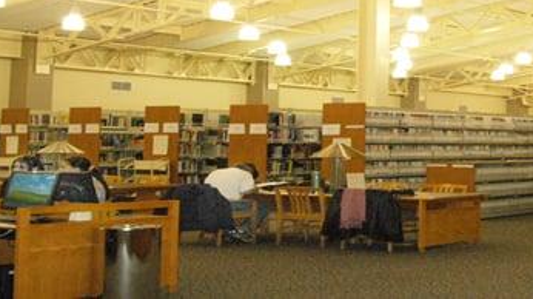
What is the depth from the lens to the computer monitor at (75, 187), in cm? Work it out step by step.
Edge pixels: (52, 197), (97, 197)
Real size parallel to the image plane ≈ 33.0 cm
Size in the image = 97 - 52 = 45 px
Focal length ≈ 910 px
Distance = focal length × real size / size in the image = 910 × 33.0 / 45 = 667.3 cm
